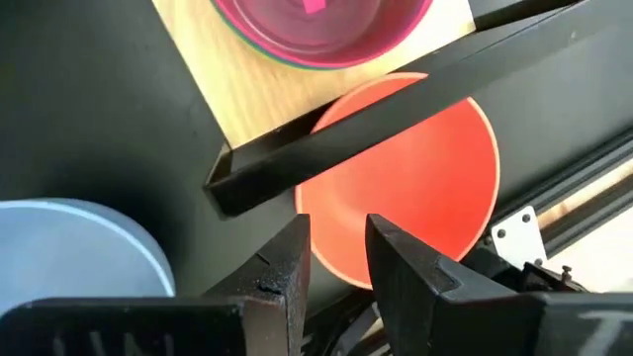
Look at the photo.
With the camera turning leftward, would whatever is at the centre of the current view leave the shot later or earlier than the red bowl at (420, 179)?
[A] later
[B] earlier
[A]
If the camera had to dodge the red bowl at (420, 179), which way should it dodge, right or left?
[A] left
[B] right
[A]
